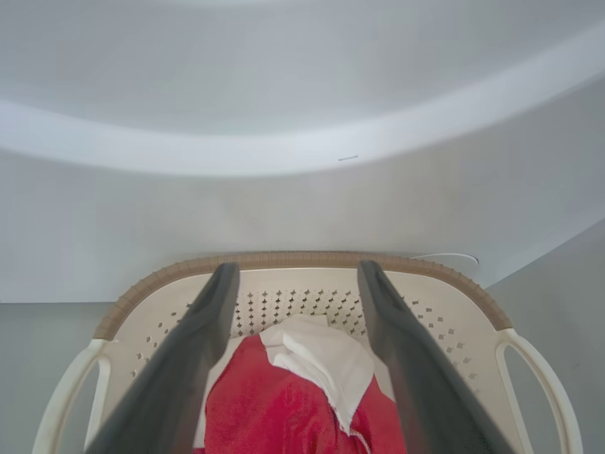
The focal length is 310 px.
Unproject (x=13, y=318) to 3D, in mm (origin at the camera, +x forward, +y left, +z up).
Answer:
(296, 298, -94)

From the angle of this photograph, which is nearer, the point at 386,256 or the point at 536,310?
the point at 386,256

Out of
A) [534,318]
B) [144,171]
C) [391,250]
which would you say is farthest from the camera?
[534,318]

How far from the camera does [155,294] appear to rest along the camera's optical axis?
0.224m

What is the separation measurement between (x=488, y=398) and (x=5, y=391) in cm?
42.2

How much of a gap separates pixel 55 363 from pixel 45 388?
0.076 ft

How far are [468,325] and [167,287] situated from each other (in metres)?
0.242

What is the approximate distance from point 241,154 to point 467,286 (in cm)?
19.9

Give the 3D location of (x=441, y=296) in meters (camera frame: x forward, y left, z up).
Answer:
(0.257, -0.118, -0.059)

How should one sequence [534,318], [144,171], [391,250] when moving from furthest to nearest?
[534,318] → [391,250] → [144,171]

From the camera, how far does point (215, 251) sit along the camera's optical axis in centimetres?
24.3

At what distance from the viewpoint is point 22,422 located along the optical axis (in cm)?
25.4

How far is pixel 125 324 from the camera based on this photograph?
0.204 metres

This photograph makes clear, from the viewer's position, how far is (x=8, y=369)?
0.272 metres

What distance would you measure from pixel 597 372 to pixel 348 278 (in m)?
0.383

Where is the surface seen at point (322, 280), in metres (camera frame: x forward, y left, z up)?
(0.258, -0.017, -0.046)

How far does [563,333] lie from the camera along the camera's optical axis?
1.282 ft

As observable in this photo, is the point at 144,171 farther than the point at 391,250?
No

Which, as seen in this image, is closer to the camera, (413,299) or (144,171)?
(144,171)

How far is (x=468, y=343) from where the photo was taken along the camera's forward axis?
249 millimetres

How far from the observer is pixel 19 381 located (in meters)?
0.269

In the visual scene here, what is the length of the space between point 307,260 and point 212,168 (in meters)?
0.107

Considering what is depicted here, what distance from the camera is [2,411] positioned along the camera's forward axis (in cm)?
25.4
